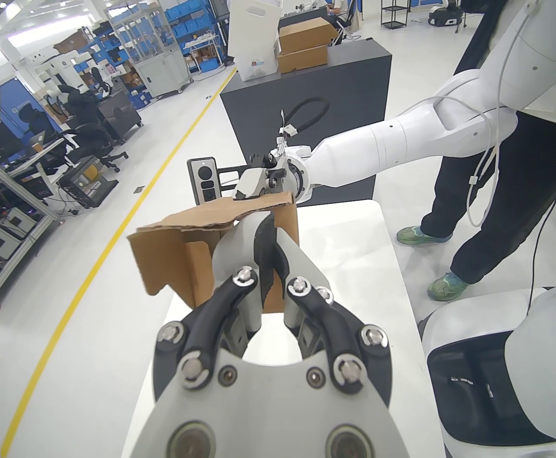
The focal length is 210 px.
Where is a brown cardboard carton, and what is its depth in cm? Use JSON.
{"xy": [313, 32], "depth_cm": 77.8}
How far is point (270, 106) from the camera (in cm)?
94.8
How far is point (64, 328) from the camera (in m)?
1.422
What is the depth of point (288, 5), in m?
3.574
